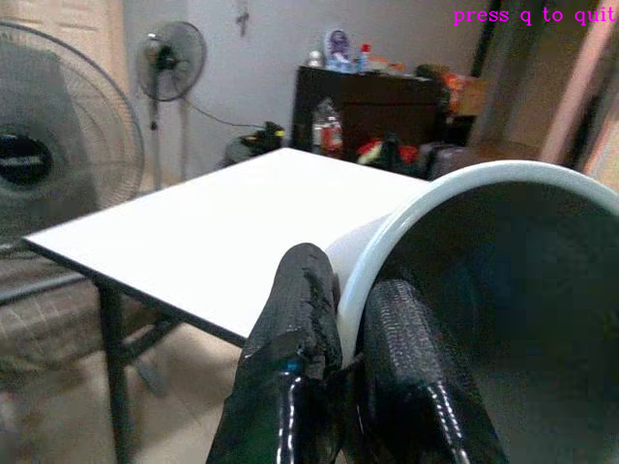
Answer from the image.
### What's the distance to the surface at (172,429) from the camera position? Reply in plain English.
90.3 centimetres.

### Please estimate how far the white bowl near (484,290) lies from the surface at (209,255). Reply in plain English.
Straight line: 41.5 centimetres.

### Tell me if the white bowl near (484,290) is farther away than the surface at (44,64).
No

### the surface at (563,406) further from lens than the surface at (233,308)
No

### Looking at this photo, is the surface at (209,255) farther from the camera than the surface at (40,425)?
No

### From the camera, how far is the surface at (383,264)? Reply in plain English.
That's 7.4 centimetres.

